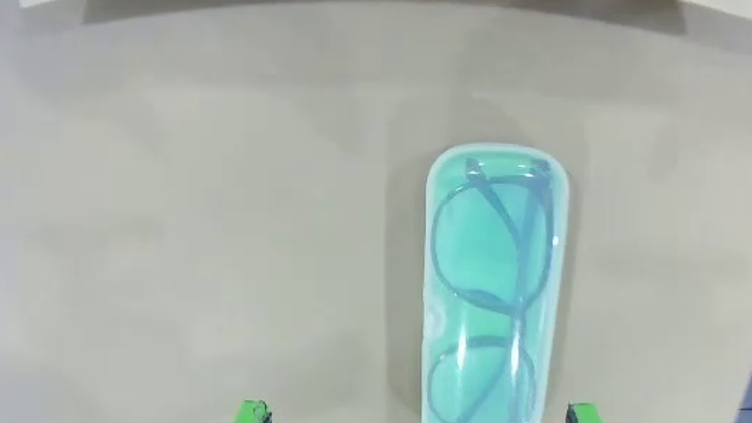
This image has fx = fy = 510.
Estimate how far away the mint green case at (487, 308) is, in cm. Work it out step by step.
Physical size ≈ 5.9 cm
Edges: (424, 307), (555, 310)
Apparent size = sqrt((555 - 424)^2 + (310 - 307)^2) = 131 px
Distance from the camera = focal length * physical size / apparent size = 510 * 5.9 / 131 = 23.0 cm
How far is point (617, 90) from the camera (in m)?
0.21
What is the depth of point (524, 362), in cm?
22.7
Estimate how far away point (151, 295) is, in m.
0.25
